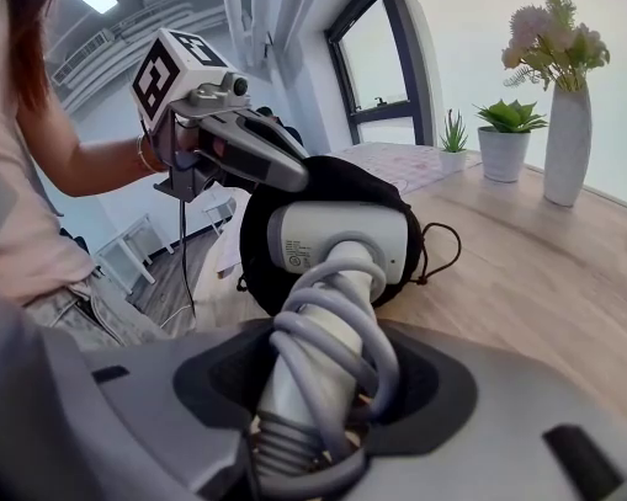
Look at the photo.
Query: Could you tell me how far apart the hair dryer at column 339, row 244 and point column 465, row 149 really are?
Result: 0.422 metres
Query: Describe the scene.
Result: A person on the left holds a gripper with a black-and-white marker cube over a black drawstring bag. A white appliance with a grey cord coiled around its handle sits at the bag's opening. On the right, a wooden table holds two small potted plants and a white vase of flowers near a window.
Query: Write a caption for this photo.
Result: Handheld grippers work with a corded white appliance and a black drawstring bag beside a wooden table.
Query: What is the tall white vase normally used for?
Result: It is normally used for holding and displaying flowers.
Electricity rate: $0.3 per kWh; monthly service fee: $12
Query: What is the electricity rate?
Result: The electricity rate is $0.3 per kWh.
